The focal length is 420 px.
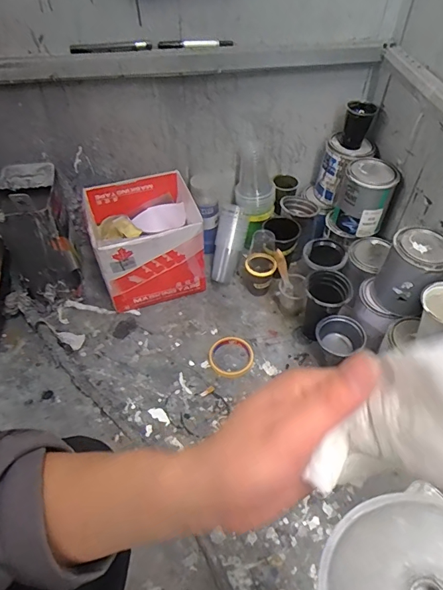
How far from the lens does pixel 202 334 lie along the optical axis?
3.070 ft

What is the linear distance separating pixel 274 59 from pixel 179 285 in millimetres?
498

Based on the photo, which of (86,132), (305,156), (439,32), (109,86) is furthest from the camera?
(305,156)

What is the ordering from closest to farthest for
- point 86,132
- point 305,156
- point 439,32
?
point 439,32
point 86,132
point 305,156

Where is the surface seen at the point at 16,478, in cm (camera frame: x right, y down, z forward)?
(-14.7, 13.2, 30.2)

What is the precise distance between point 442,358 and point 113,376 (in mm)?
778

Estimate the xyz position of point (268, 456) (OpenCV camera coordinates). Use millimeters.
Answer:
(24, 83, 213)

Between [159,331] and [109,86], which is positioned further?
[159,331]

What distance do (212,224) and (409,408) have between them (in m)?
0.854

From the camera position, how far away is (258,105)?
896 mm

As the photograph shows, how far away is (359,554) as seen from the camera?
0.203 meters

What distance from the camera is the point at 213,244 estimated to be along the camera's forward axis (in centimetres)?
103.6

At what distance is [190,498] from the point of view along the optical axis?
0.775 ft

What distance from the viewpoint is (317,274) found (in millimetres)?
853

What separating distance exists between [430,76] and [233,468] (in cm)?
76.6

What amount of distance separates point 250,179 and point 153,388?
1.702 ft

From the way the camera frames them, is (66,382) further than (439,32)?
Yes

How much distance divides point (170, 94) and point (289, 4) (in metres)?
0.268

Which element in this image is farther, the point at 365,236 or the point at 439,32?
the point at 365,236

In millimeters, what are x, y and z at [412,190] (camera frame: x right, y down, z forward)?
(389, -212, 850)

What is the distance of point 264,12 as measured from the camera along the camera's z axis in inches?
30.13

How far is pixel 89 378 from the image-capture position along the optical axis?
0.863 metres

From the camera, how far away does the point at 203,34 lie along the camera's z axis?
793mm
